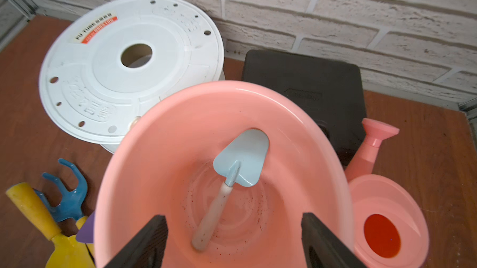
forward fingertip travel left to the large pink bucket located at (304, 168) (cm): 10.0
lateral correction for the large pink bucket located at (304, 168): right
